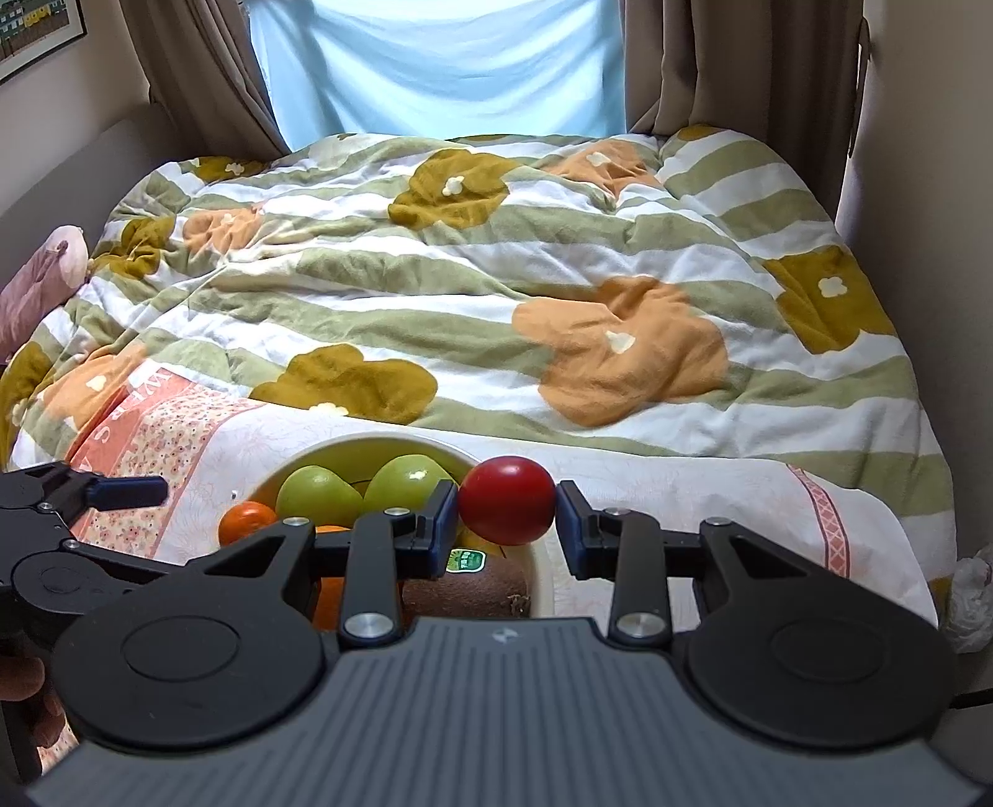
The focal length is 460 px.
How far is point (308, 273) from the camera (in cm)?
75.4
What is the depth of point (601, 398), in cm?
53.1
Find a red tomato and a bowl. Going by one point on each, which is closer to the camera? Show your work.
Red tomato: at (508, 494), depth ≈ 13.0 cm
Bowl: at (353, 458), depth ≈ 27.1 cm
Depths: 13.0 < 27.1
Closer: red tomato
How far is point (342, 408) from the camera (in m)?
0.580
